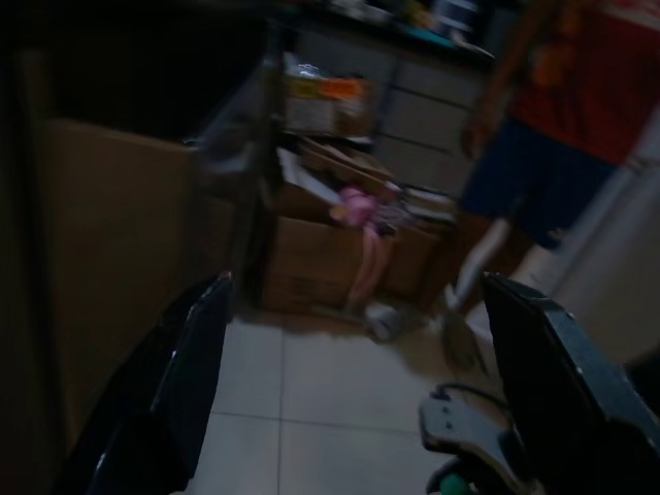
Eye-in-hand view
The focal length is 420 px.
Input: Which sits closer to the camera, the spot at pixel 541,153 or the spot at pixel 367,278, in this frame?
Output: The spot at pixel 541,153, by the look of it.
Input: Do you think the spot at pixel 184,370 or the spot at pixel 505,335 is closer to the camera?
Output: Pretty sure it's the spot at pixel 184,370.
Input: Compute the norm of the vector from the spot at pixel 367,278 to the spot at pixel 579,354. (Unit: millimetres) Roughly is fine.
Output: About 1192 millimetres.
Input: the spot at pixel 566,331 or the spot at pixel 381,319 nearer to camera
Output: The nearer one is the spot at pixel 566,331.
